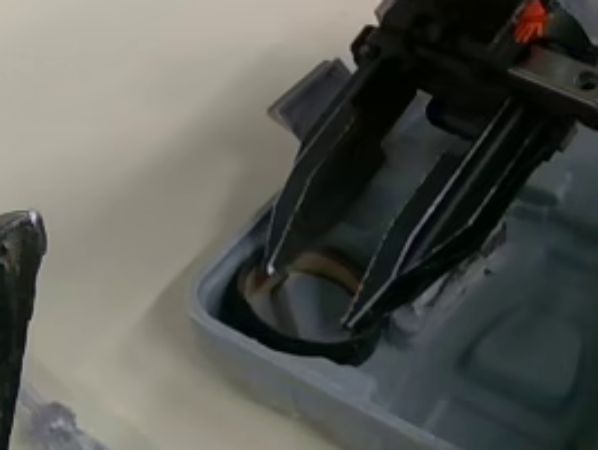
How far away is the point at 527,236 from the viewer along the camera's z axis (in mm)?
271

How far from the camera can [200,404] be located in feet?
0.755

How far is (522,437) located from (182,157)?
0.144 m

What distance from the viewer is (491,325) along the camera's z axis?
0.797ft

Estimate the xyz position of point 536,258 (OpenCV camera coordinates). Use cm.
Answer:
(6.9, 0.9, 26.3)

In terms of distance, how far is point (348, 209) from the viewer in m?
0.264

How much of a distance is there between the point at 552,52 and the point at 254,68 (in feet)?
0.477

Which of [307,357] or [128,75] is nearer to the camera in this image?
[307,357]

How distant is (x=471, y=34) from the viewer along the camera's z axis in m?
0.234

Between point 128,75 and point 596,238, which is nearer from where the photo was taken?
point 596,238

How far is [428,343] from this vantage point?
0.236 m

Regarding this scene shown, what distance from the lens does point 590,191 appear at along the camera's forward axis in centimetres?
28.5

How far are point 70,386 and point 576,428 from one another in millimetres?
129

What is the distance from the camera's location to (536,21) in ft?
0.749

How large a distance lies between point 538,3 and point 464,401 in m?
0.103

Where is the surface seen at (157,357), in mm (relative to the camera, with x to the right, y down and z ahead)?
(-38, 35, 241)

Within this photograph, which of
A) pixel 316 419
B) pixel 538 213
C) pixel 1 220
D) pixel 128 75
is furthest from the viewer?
pixel 128 75

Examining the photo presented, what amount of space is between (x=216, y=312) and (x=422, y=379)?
0.187ft

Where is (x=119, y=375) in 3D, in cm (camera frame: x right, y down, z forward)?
(-4.7, 3.9, 23.6)

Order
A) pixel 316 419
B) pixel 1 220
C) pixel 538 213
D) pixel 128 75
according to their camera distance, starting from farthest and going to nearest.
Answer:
1. pixel 128 75
2. pixel 538 213
3. pixel 316 419
4. pixel 1 220

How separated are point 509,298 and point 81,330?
0.390ft

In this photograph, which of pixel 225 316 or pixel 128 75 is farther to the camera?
pixel 128 75

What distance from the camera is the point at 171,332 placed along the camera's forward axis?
246 mm
